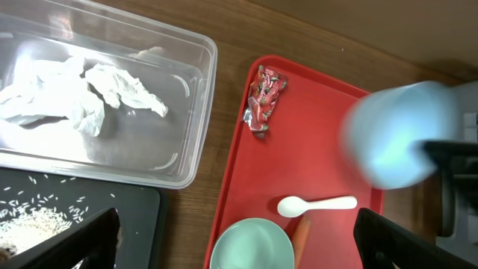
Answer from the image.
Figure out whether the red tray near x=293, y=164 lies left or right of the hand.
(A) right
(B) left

A

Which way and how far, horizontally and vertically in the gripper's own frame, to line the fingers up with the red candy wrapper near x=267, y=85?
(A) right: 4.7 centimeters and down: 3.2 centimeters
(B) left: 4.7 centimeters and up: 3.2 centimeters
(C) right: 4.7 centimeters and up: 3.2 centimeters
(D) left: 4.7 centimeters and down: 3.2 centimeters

A

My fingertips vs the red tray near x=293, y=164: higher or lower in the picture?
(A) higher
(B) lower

B

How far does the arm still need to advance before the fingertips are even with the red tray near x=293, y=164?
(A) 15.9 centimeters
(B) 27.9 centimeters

B

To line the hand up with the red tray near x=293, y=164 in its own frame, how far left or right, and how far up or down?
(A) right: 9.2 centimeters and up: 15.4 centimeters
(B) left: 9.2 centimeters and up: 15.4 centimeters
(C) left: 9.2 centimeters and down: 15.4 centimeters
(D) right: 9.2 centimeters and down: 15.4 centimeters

D

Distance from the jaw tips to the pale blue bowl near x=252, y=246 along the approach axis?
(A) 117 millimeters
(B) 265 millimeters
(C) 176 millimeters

C

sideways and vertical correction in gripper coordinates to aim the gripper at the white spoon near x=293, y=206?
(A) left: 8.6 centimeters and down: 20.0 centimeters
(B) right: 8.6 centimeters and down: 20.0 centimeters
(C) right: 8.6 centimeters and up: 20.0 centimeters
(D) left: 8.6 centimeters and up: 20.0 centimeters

B

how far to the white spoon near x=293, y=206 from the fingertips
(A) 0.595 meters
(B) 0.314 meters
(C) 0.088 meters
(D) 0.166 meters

B

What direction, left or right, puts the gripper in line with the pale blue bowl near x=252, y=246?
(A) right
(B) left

A

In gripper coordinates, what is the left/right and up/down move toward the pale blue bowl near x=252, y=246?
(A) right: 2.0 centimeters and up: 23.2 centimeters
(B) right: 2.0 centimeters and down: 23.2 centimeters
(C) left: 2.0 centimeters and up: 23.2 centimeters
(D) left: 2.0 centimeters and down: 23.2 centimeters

B

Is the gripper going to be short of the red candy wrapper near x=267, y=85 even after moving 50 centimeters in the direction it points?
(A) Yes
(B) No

B

